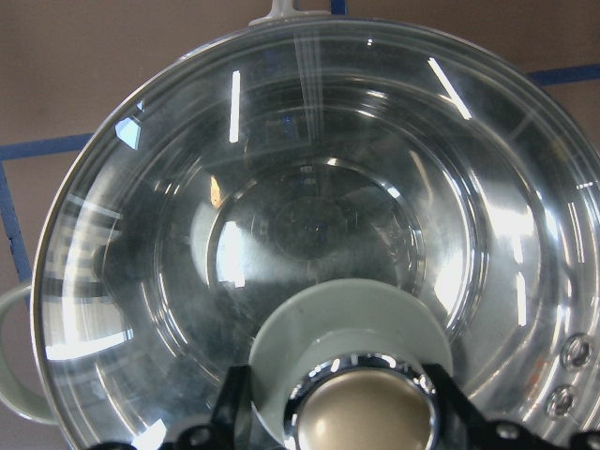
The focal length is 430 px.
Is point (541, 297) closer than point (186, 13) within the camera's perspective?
Yes

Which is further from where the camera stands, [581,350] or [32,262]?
[32,262]

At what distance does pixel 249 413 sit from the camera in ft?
0.471

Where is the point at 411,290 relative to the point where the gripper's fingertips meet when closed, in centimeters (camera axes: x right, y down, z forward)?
(5.6, -1.7, 11.3)

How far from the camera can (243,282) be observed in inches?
10.84

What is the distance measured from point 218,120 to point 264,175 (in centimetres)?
6.9

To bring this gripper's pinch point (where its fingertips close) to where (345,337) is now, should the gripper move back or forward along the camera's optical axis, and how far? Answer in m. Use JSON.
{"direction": "back", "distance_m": 0.026}

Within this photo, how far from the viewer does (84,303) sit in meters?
0.182

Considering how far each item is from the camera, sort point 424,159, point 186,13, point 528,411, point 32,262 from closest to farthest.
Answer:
1. point 528,411
2. point 424,159
3. point 186,13
4. point 32,262

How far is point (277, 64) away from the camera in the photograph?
170 mm

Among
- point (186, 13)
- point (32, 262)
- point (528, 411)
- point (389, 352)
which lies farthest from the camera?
point (32, 262)

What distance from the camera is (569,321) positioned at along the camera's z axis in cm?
19.2

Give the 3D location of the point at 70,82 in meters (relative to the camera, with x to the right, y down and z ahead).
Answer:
(-0.150, -0.090, 0.276)

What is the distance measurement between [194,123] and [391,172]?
0.407ft

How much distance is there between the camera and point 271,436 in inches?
6.12

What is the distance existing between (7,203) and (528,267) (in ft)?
1.058

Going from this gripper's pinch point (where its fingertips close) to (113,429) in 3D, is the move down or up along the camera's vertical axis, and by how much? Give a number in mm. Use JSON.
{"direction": "down", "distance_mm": 31}

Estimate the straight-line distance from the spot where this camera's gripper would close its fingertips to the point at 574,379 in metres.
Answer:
0.111

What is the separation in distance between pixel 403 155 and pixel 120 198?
0.490ft

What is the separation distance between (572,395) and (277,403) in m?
0.135

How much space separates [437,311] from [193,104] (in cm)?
19.0

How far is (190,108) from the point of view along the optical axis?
0.567 feet

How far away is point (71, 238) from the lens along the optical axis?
0.169 m

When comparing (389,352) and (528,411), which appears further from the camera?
(528,411)

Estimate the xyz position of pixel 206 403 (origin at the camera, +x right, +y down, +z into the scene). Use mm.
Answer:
(-54, 98, 234)

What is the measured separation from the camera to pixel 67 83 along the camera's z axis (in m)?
0.276

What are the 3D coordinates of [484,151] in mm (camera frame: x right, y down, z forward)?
(82, -32, 199)
